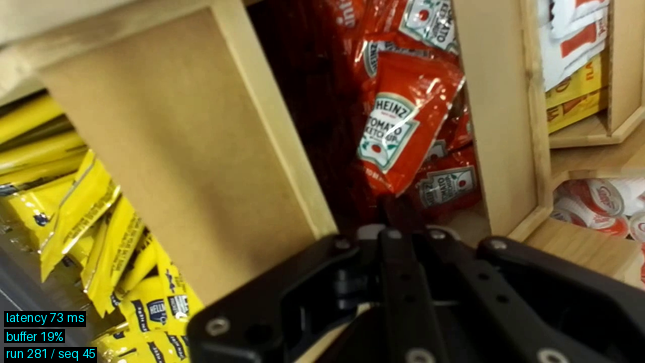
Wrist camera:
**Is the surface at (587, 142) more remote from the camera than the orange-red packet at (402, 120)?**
yes

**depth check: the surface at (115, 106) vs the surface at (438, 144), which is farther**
the surface at (438, 144)

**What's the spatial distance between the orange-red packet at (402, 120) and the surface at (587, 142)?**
about 187 mm

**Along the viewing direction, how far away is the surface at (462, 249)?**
about 119 mm

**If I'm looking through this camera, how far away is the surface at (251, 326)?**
about 86 mm

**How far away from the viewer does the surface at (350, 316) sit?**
about 123 mm

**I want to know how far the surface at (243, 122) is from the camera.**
about 101 mm

